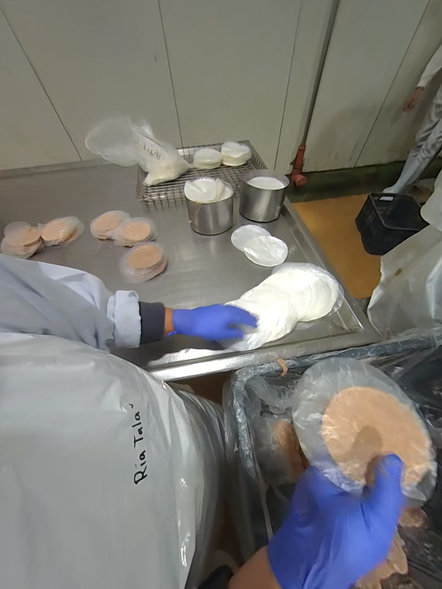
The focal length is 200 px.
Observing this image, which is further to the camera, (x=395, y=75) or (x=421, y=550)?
(x=395, y=75)

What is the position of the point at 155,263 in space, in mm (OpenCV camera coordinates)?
(-177, -84, 547)

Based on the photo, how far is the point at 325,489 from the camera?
19.8 centimetres

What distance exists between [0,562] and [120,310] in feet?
0.899

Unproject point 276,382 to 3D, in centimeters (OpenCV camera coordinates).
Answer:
(11.4, 18.3, 42.2)

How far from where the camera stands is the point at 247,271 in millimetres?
560

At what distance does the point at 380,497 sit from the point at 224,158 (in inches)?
43.24

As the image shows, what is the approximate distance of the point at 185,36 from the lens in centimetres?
39.1

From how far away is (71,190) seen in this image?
1.042 m

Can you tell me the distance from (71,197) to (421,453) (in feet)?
4.775

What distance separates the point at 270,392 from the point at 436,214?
2.091 ft

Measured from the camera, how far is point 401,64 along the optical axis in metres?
1.696

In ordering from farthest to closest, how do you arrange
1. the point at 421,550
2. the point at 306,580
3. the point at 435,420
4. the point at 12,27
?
1. the point at 12,27
2. the point at 435,420
3. the point at 421,550
4. the point at 306,580

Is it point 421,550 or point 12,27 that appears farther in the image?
point 12,27

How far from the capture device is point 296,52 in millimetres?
1536

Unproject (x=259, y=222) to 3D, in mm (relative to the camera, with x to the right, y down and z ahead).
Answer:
(131, -244, 688)

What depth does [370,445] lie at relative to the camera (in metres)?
0.205

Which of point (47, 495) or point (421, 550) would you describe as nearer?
point (47, 495)

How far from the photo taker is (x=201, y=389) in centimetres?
56.0

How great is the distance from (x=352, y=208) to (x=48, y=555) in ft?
8.073

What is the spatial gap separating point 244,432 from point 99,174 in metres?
1.233

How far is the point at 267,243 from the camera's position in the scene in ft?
2.012

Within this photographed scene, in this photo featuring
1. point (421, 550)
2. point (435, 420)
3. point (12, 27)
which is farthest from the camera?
point (12, 27)
